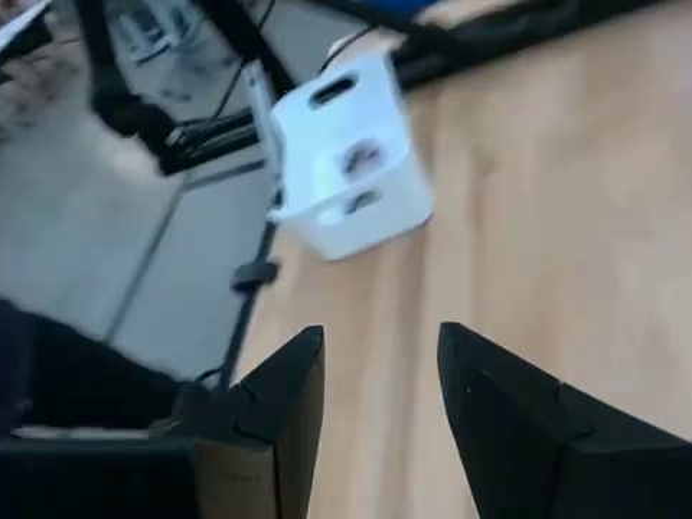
Relative to the camera, the spot at pixel (149,209) sits at a depth of 2.64 meters.
Relative to the camera, the spot at pixel (167,203) sits at a depth of 2.57 meters.
Relative to the camera, the spot at pixel (215,51) sits at a depth of 3.39 meters.
Relative to the camera, the spot at pixel (635,126) sits at a depth of 0.37 meters.
Relative to the camera, the spot at pixel (77,234) sits at a depth of 2.95 meters.
Relative to the camera, the spot at pixel (404,258) sits at a depth of 0.41 meters.
The segment joining the spot at pixel (149,209) and the spot at pixel (215,51) has a length of 1.46 meters.
